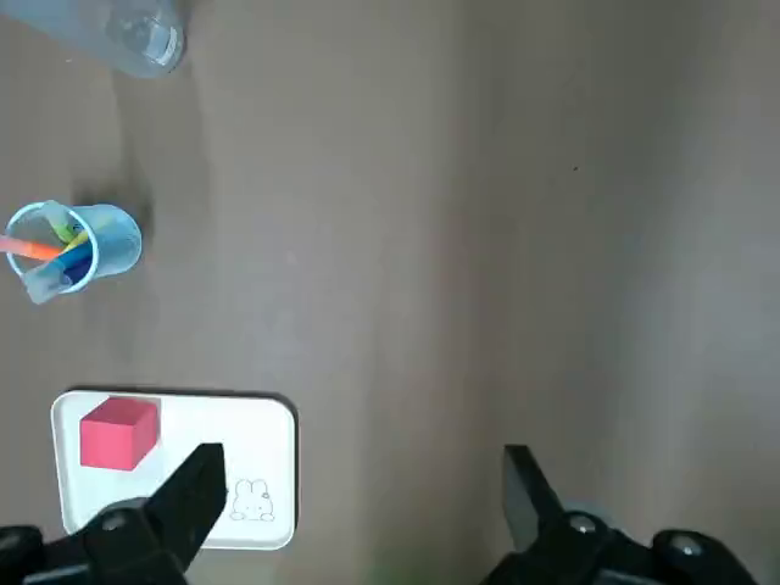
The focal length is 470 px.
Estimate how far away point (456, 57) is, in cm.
52.2
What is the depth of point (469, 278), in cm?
57.4
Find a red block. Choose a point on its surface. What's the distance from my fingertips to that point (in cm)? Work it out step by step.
Where the fingertips would meet: pixel (367, 452), depth ≈ 15.6 cm
Red block: pixel (120, 432), depth ≈ 54.2 cm
Forward = object depth - fingertip depth = 54.2 - 15.6 = 38.6 cm
Right of the fingertips ≈ -30.6 cm
Down from the fingertips ≈ 10.3 cm
Straight-line distance = √(forward² + right² + down²) = √(38.6² + (-30.6)² + 10.3²) = 50.3 cm
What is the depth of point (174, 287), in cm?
56.9
